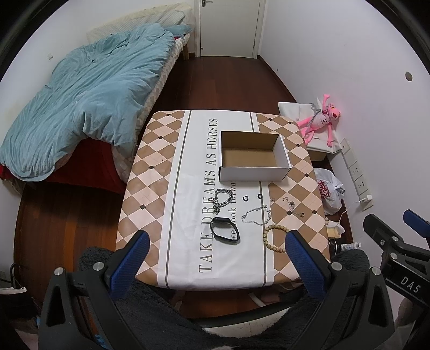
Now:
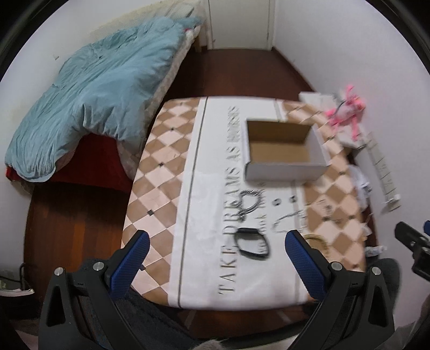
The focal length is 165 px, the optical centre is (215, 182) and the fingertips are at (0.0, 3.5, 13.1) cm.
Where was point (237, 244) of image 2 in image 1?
[213, 231]
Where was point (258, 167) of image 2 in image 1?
[230, 171]
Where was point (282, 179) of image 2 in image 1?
[250, 180]
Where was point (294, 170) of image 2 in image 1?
[261, 173]
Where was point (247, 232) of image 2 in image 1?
[221, 221]
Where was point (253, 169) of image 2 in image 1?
[225, 172]
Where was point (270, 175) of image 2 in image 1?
[240, 177]
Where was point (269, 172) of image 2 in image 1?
[239, 174]
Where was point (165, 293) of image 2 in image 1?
[155, 273]
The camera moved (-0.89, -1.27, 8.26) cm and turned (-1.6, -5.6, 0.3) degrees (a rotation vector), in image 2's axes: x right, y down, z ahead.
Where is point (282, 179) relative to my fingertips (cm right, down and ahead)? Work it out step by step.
In image 1: (250, 180)
Lens distortion: too large to triangulate
Depth by eye ~ 34.5 cm
Right of the camera ~ 14.7 cm
Down from the camera ~ -0.7 cm
From the fingertips = (right, down, depth) - fingertips = (14.7, -0.7, 34.5) - (0.0, 3.5, 13.1) = (14.7, -4.2, 21.4) cm
Between the fingers? no
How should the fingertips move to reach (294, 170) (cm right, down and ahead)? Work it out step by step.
In image 1: (261, 173)
Lens distortion: too large to triangulate
Depth by eye ~ 31.0 cm
Right of the camera ~ 16.2 cm
Down from the camera ~ -2.5 cm
From the fingertips = (right, down, depth) - fingertips = (16.2, -2.5, 31.0) - (0.0, 3.5, 13.1) = (16.2, -6.0, 17.9) cm
Between the fingers? no
